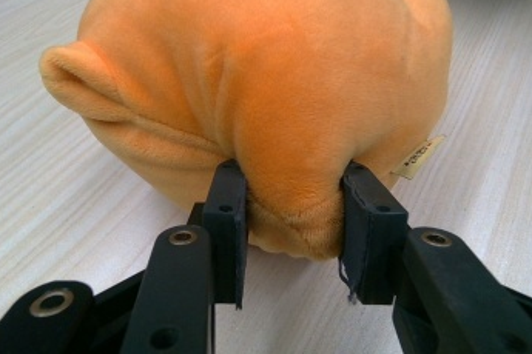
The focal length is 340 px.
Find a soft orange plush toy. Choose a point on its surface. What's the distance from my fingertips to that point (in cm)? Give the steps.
Where the fingertips would meet: at (289, 191), depth ≈ 11.4 cm
Soft orange plush toy: at (281, 77), depth ≈ 7.7 cm
Ahead = object depth - fingertip depth = 7.7 - 11.4 = -3.7 cm
Right of the fingertips ≈ -0.5 cm
Down from the fingertips ≈ -2.9 cm
Total distance = √(ahead² + right² + down²) = √((-3.7)² + (-0.5)² + (-2.9)²) = 4.7 cm
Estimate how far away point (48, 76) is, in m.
0.091
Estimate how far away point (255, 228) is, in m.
0.094
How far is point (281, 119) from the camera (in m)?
0.079
